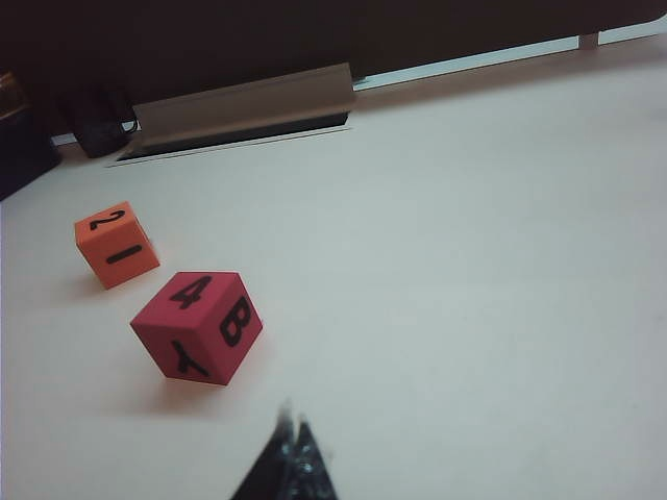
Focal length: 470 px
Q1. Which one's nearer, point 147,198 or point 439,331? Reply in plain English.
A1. Point 439,331, I think.

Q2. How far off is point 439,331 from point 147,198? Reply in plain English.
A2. It comes to 0.435 metres.

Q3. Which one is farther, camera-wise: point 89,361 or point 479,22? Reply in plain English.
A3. Probably point 479,22.

